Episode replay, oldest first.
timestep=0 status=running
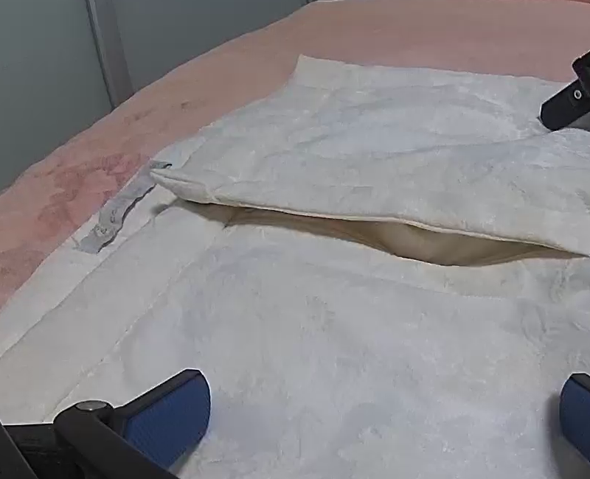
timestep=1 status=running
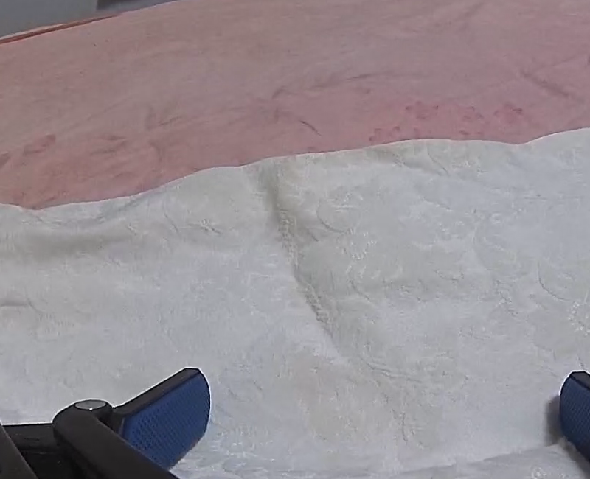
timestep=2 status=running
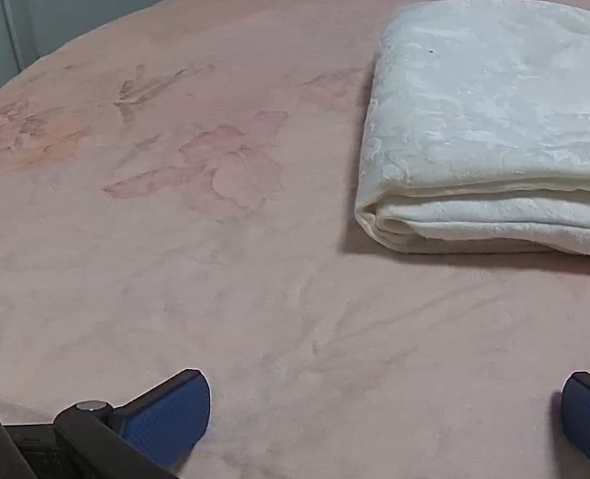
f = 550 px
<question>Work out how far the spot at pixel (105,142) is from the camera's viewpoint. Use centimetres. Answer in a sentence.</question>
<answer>I'd say 27.4cm.</answer>
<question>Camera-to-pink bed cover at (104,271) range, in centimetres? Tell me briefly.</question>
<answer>Looks like 19.2cm.</answer>
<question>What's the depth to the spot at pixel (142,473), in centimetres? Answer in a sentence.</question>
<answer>The depth is 8.0cm.</answer>
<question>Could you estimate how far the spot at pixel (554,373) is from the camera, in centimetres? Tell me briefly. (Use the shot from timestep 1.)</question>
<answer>About 14.4cm.</answer>
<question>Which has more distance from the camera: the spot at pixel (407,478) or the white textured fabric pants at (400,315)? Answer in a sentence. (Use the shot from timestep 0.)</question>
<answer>I think the white textured fabric pants at (400,315).</answer>
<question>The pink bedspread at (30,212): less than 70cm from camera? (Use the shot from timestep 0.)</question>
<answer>yes</answer>
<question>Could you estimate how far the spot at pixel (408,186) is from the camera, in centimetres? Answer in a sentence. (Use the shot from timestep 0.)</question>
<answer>Its depth is about 19.4cm.</answer>
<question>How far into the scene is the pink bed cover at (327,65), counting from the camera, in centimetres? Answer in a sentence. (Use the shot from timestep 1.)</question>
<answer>The depth is 37.1cm.</answer>
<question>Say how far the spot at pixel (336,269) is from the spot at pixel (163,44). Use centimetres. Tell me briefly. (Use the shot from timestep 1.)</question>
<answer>Best guess: 34.6cm.</answer>
